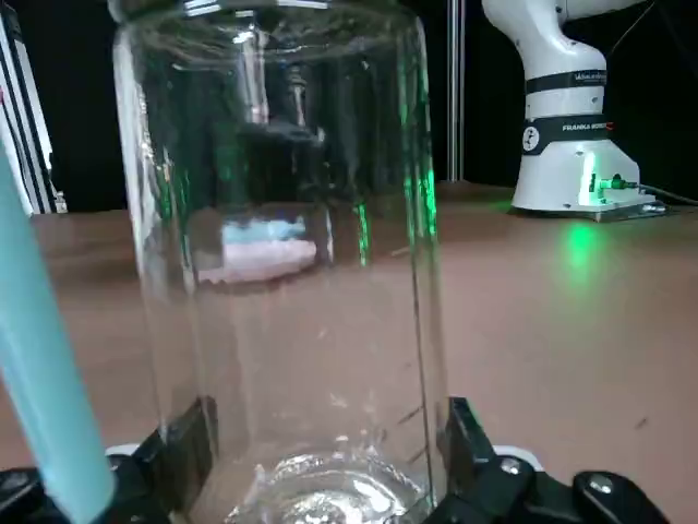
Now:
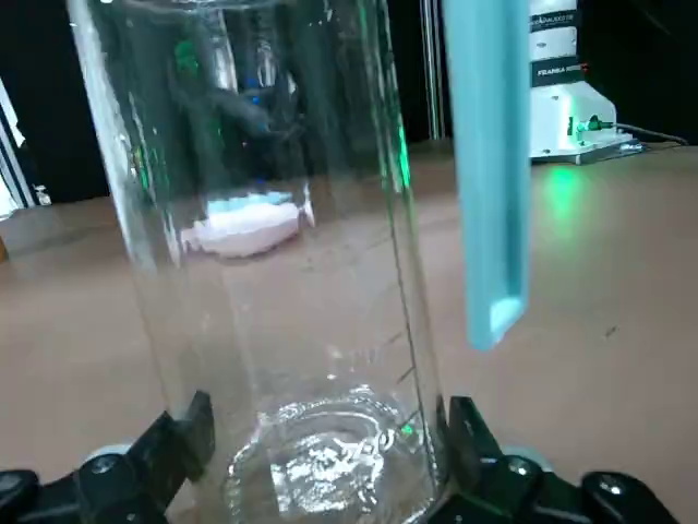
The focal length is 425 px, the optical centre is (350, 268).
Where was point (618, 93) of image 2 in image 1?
[642, 153]
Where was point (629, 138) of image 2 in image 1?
[652, 199]
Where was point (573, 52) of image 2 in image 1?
[599, 111]
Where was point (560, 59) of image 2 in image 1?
[586, 116]
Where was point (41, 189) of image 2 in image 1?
[60, 195]
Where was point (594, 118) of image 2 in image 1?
[617, 177]
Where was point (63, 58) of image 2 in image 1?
[99, 73]
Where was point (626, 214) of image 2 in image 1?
[651, 283]
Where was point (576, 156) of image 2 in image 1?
[597, 213]
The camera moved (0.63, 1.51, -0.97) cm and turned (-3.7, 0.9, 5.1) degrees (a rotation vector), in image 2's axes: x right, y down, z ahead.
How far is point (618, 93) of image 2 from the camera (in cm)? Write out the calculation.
Match in image 1: (642, 153)
Lens distortion: small
Corrected for the turn = (642, 153) rotated by (3.7, -0.9, -5.1) degrees = (626, 99)
Disparity in x = 626 - 618 = 8 px, too small to triangulate
Depth by eye ~ 68.2 cm
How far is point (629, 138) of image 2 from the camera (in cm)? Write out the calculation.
Match in image 1: (652, 199)
Lens distortion: small
Corrected for the turn = (652, 199) rotated by (3.7, -0.9, -5.1) degrees = (638, 145)
Disparity in x = 638 - 629 = 9 px, too small to triangulate
Depth by eye ~ 66.1 cm
